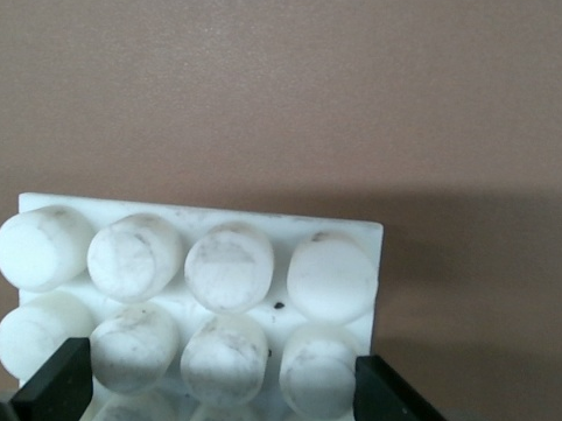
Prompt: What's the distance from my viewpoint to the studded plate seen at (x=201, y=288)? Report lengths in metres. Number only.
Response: 0.130

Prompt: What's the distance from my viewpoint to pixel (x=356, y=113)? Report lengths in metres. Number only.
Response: 0.152

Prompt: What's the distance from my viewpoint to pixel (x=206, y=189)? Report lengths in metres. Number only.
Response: 0.160

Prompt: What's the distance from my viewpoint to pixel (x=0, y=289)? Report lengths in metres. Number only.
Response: 0.173

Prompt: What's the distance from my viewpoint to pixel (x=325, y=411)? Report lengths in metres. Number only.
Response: 0.135

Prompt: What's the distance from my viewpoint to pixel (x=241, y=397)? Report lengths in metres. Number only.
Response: 0.135

